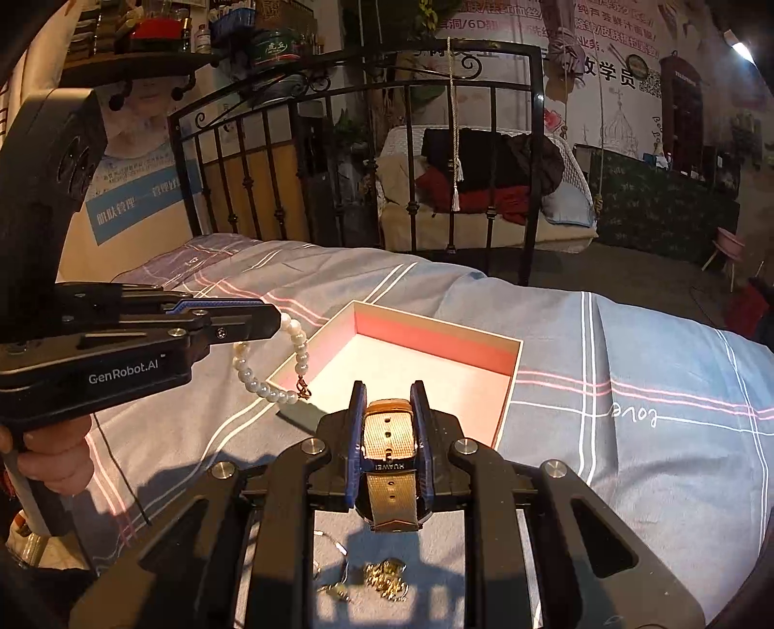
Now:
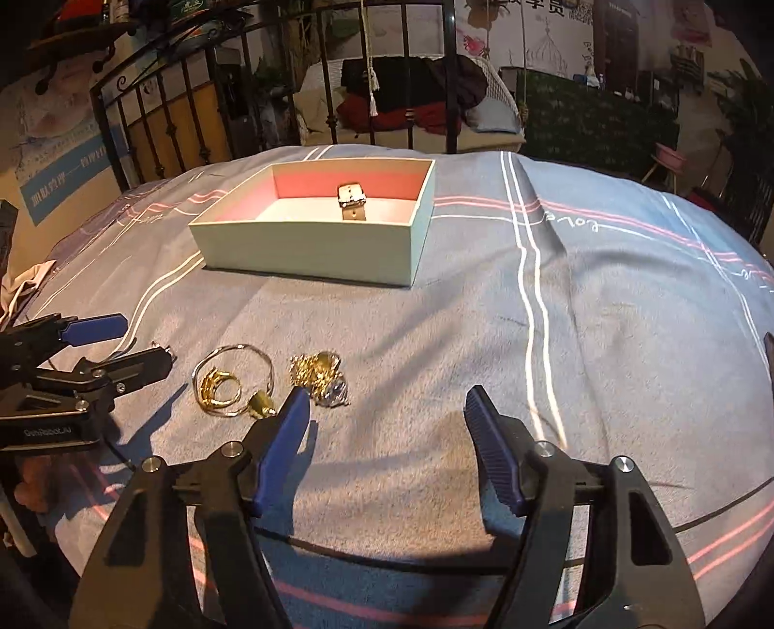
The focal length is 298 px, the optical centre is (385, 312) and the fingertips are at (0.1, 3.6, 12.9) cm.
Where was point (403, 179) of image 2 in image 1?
[489, 353]
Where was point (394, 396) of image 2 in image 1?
[442, 602]
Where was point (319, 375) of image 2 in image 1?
[388, 582]
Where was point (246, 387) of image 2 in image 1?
[324, 571]
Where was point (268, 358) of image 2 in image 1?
[343, 551]
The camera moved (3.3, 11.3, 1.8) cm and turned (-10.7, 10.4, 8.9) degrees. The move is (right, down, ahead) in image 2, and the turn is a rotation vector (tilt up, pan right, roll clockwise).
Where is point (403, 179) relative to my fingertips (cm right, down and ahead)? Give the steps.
Same point in image 1: (489, 353)
Lens distortion: too large to triangulate
Depth by eye ≈ 29.5 cm
Right of the camera ≈ 1.8 cm
Down from the camera ≈ -14.1 cm
From the fingertips = (right, down, depth) - fingertips = (1.8, -14.1, 29.5) - (0.1, 3.6, 12.9) = (1.7, -17.7, 16.6) cm
Would the fingertips close on that exact spot? no
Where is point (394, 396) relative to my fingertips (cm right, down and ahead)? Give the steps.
Same point in image 1: (442, 602)
Lens distortion: too large to triangulate
Depth by eye ≈ 13.7 cm
Right of the camera = (x - centre x) * depth / focal length = (394 - 385) * 13.7 / 298 = 0.4 cm
Down from the camera = (y - centre y) * depth / focal length = (396 - 312) * 13.7 / 298 = 3.9 cm
From the fingertips = (right, down, depth) - fingertips = (0.4, 3.9, 13.7) - (0.1, 3.6, 12.9) = (0.3, 0.3, 0.8) cm
Would the fingertips close on that exact spot? maybe
